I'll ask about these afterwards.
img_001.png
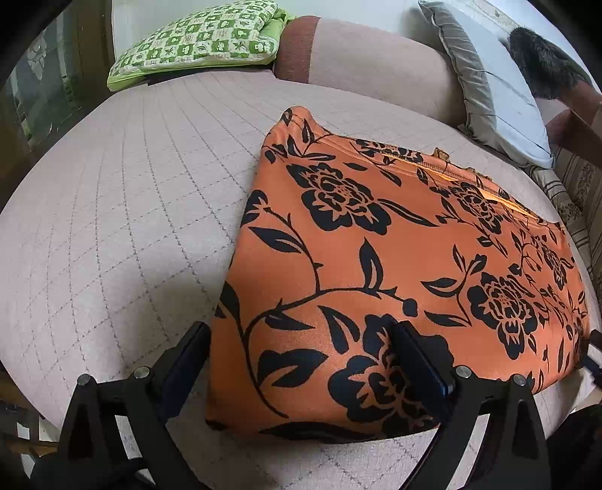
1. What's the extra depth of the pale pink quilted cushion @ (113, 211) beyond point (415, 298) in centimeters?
3.2
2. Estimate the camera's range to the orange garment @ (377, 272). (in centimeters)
12.4
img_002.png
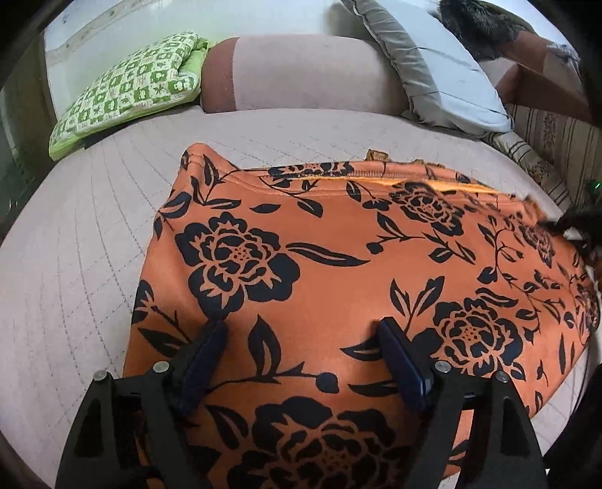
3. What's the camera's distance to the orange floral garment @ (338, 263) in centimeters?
12.7
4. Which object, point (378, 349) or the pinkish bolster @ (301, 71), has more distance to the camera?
pinkish bolster @ (301, 71)
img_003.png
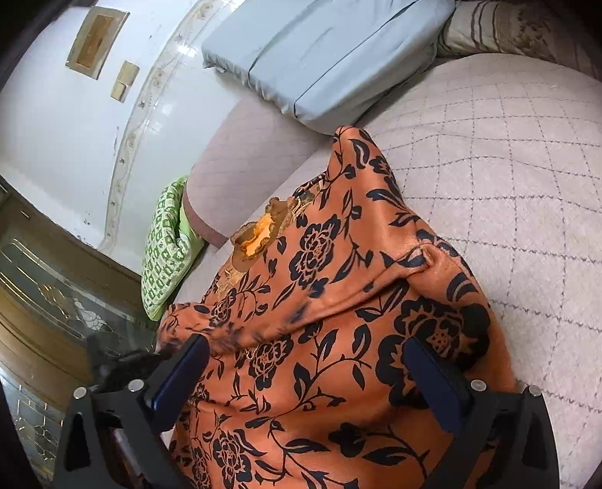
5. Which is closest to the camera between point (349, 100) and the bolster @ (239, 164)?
point (349, 100)
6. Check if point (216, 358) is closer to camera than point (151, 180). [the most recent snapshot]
yes
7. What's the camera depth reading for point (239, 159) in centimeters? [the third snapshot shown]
52.1
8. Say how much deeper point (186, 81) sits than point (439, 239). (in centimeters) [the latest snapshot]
46.6
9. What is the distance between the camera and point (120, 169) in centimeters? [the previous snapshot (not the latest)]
24.1
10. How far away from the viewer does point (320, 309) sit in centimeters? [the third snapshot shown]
18.3
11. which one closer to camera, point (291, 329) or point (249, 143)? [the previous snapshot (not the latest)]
point (291, 329)
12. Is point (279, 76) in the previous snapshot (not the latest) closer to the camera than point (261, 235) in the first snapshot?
no
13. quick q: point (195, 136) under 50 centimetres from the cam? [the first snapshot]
yes
